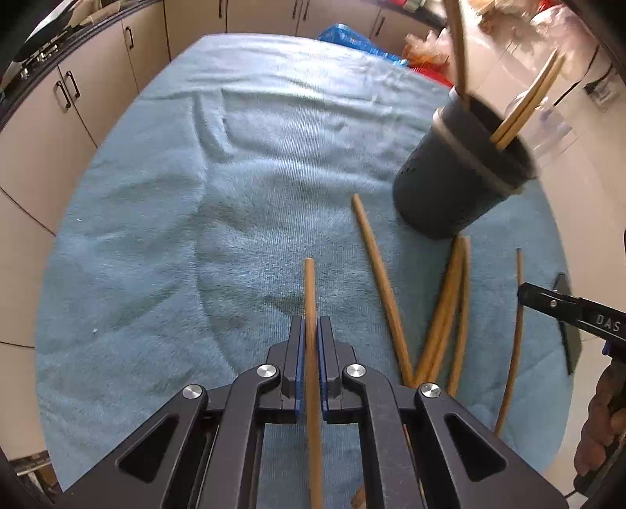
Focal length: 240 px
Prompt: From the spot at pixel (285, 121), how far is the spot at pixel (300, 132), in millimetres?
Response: 19 mm

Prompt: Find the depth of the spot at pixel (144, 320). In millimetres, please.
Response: 118 mm

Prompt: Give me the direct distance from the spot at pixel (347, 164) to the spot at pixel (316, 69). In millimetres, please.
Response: 180 mm

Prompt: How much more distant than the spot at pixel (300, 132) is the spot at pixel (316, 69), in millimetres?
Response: 51 mm

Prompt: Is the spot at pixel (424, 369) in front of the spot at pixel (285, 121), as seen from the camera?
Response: yep

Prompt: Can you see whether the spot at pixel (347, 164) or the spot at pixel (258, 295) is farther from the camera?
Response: the spot at pixel (347, 164)

